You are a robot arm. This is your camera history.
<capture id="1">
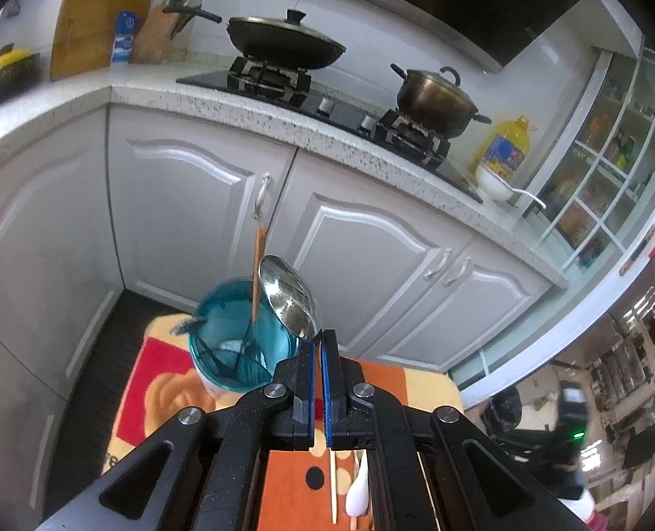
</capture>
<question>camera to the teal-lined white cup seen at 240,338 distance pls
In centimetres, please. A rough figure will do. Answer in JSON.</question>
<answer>{"estimate_cm": 31}</answer>
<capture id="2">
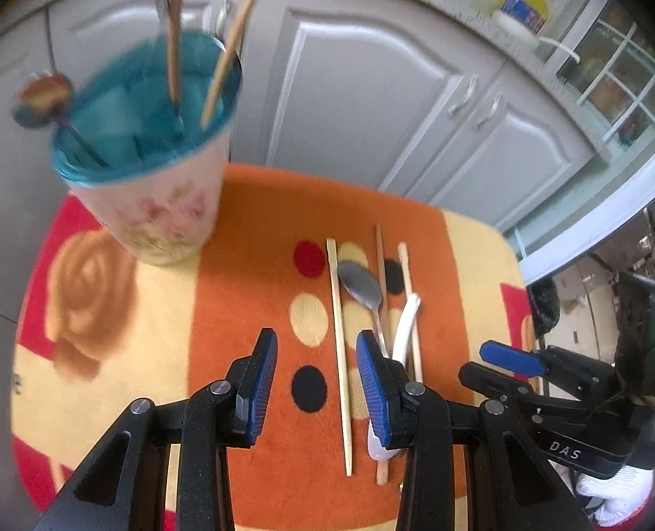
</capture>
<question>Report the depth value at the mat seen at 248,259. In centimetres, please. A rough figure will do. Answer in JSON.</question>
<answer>{"estimate_cm": 22}</answer>
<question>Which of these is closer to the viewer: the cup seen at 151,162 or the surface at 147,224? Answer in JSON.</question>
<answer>{"estimate": "cup seen at 151,162"}</answer>
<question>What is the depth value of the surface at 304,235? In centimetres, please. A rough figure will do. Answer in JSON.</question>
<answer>{"estimate_cm": 24}</answer>
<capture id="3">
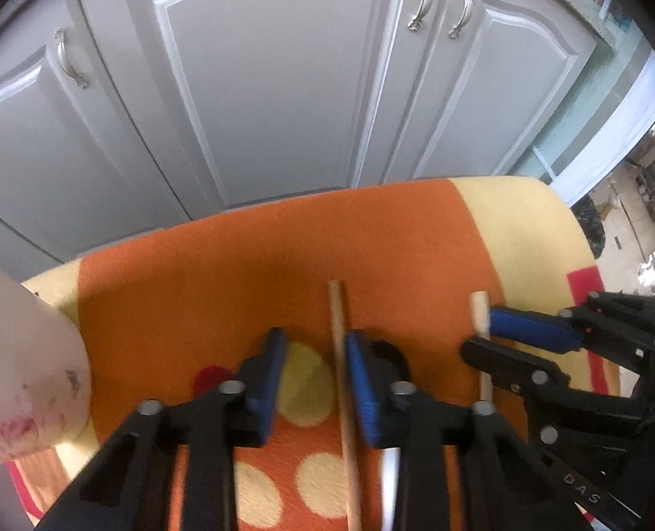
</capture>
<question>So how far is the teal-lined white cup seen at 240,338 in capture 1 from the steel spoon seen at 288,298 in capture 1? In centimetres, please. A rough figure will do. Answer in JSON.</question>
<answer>{"estimate_cm": 22}</answer>
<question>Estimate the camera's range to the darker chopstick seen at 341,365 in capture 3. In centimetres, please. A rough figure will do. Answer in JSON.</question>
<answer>{"estimate_cm": 12}</answer>
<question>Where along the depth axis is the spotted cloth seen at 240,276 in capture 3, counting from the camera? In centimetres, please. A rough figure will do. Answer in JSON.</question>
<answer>{"estimate_cm": 13}</answer>
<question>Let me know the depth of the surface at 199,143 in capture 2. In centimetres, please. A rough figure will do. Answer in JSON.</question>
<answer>{"estimate_cm": 11}</answer>
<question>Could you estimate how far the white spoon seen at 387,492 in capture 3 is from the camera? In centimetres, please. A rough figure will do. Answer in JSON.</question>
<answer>{"estimate_cm": 9}</answer>
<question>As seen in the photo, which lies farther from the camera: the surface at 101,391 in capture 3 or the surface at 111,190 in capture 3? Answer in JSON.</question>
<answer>{"estimate": "surface at 111,190 in capture 3"}</answer>
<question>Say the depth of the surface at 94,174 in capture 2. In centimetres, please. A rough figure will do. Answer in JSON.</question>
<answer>{"estimate_cm": 9}</answer>
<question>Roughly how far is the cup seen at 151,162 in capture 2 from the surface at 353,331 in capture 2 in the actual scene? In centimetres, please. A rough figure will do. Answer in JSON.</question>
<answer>{"estimate_cm": 18}</answer>
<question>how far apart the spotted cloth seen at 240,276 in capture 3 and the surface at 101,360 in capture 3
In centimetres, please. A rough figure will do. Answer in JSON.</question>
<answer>{"estimate_cm": 10}</answer>
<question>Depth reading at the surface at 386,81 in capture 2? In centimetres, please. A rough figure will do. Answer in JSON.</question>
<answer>{"estimate_cm": 40}</answer>
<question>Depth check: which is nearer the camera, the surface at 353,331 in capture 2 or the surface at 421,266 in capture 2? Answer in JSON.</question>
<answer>{"estimate": "surface at 353,331 in capture 2"}</answer>
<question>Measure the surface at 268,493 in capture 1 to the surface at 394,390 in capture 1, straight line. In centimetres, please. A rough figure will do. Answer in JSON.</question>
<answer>{"estimate_cm": 28}</answer>
